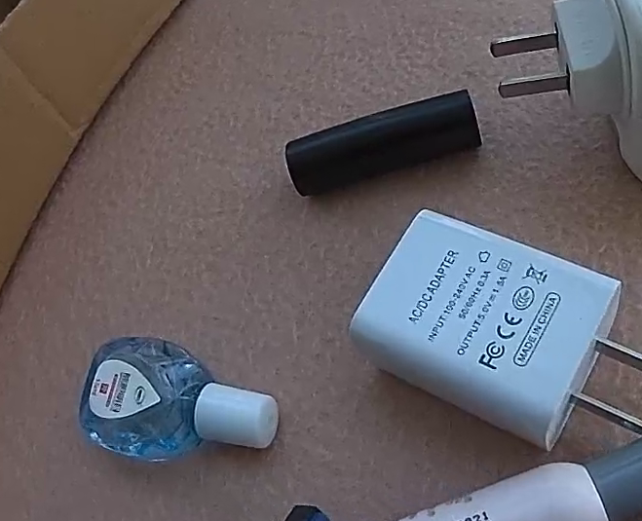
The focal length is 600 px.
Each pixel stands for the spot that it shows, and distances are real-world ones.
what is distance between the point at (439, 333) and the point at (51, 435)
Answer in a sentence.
I get 12.9 cm.

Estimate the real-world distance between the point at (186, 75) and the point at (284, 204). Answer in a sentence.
My estimate is 9.0 cm.

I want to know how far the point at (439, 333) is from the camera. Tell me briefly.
11.5 cm from the camera.

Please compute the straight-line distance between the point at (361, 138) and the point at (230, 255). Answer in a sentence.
It's about 5.0 cm.

